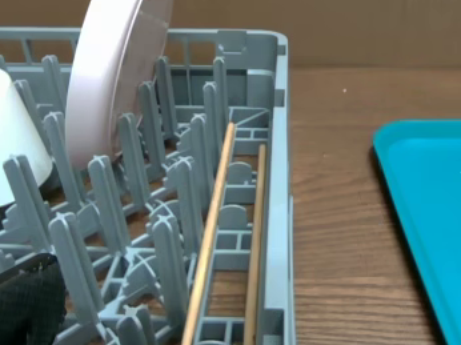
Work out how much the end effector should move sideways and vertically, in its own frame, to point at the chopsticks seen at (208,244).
Shift 0.041 metres to the left and 0.120 metres down.
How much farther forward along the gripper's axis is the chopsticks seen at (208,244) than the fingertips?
0.147 metres ahead.
